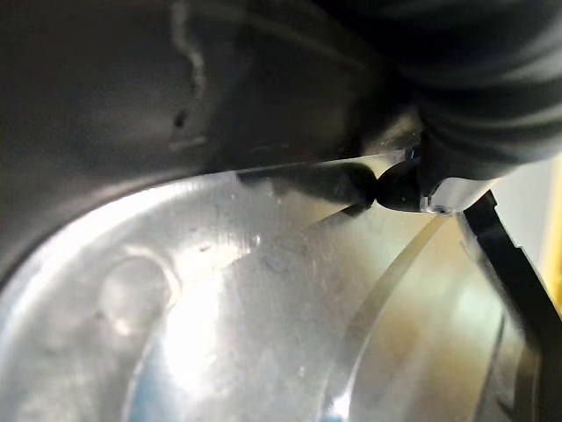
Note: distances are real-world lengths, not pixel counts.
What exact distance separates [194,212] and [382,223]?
7.6 centimetres

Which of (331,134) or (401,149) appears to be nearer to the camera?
(331,134)

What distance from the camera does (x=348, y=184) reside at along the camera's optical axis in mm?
89

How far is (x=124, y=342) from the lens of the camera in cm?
5.1

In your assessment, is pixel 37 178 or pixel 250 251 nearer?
pixel 37 178

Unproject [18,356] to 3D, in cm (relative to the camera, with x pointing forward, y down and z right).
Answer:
(4.1, 2.2, -4.3)

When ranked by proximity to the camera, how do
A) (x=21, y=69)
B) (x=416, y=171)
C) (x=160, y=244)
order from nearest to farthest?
(x=21, y=69)
(x=160, y=244)
(x=416, y=171)

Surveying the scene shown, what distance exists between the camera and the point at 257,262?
71mm

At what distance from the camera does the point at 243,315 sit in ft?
0.218

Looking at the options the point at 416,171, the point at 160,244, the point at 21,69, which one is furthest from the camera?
the point at 416,171

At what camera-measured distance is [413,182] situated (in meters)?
0.083

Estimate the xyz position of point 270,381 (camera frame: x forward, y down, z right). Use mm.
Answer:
(68, 41, -5)

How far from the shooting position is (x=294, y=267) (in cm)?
7.9

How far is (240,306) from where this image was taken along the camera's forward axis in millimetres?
66

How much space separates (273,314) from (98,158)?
53mm

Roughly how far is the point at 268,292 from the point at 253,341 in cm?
1.3

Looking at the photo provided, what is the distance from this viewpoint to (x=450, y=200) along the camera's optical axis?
72 mm

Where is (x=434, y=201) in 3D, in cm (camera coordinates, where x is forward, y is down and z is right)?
(7.6, -0.5, 4.1)

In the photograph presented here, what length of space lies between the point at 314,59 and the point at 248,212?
0.123ft

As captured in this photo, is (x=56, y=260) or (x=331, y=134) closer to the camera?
(x=56, y=260)

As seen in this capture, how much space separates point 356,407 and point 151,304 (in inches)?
2.83

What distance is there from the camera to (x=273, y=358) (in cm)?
7.0
